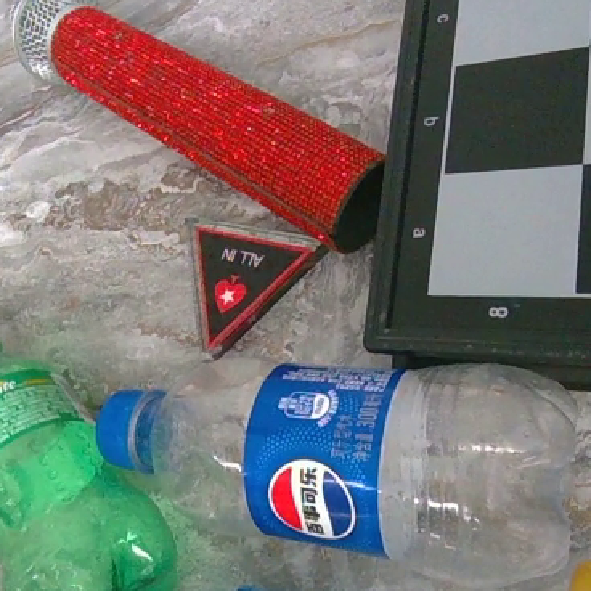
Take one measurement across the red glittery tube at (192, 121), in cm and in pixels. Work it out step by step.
Physical span ≈ 3.6 cm
Edges: (177, 149), (221, 71)
Span in pixels = √((221 − 177)² + (149 − 71)²) = 90 px
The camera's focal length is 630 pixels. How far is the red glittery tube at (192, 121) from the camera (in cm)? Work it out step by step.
Depth = focal length × physical span ÷ span in pixels = 630 × 3.6 ÷ 90 = 25.2 cm
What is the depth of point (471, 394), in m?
0.16
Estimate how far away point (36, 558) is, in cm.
20.9
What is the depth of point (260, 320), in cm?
26.2
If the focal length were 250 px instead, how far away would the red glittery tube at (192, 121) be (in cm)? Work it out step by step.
Depth = focal length × physical span ÷ span in pixels = 250 × 3.6 ÷ 90 = 10.0 cm
